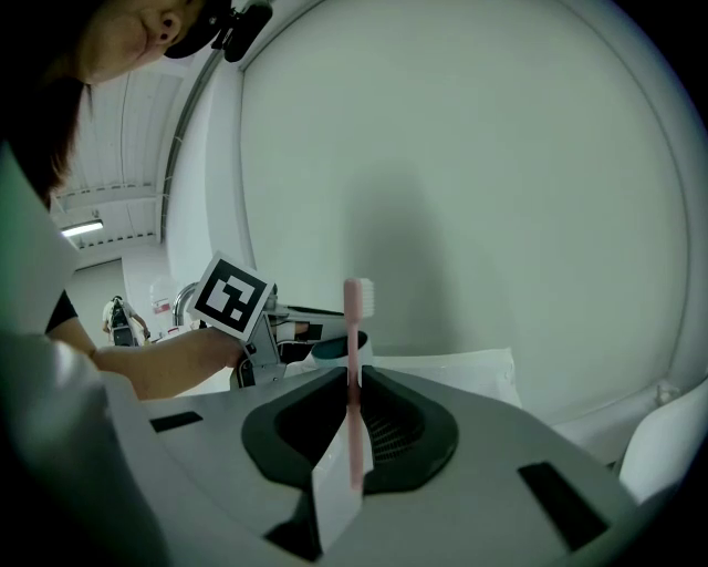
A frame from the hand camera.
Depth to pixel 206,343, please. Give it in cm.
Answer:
around 14.6 cm
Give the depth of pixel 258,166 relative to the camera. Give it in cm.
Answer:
around 52.4 cm
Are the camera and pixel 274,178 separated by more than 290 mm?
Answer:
yes
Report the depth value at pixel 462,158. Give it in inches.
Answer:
around 9.7 in
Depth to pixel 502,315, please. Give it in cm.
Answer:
around 27.0 cm
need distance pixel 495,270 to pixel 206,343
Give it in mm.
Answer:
around 462 mm
